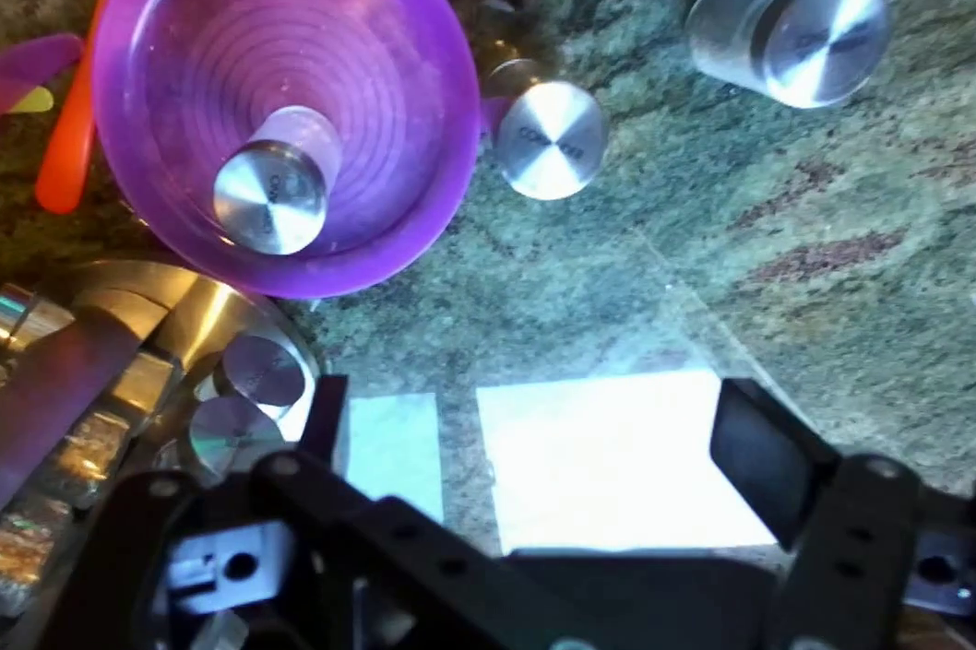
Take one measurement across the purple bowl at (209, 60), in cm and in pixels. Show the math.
Actual size ≈ 18.5 cm
Edge pixels: (102, 146), (477, 146)
Apparent size = 477 − 102 = 375 px
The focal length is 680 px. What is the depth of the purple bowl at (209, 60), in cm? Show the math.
Distance from the camera = focal length × actual size / apparent size = 680 × 18.5 / 375 = 33.5 cm
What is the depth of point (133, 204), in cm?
34.6
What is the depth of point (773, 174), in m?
0.36
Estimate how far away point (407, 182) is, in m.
0.35
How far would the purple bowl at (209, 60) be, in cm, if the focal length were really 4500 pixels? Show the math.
Distance from the camera = focal length × actual size / apparent size = 4500 × 18.5 / 375 = 222.0 cm
